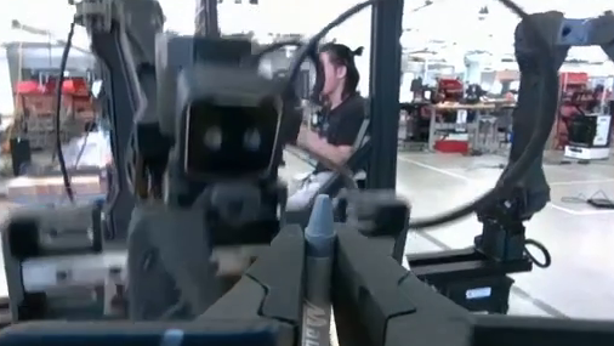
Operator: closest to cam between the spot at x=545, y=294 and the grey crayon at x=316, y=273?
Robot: the grey crayon at x=316, y=273
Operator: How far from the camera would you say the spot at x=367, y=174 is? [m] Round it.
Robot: 0.6 meters
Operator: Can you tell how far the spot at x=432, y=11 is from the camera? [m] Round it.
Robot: 4.8 meters
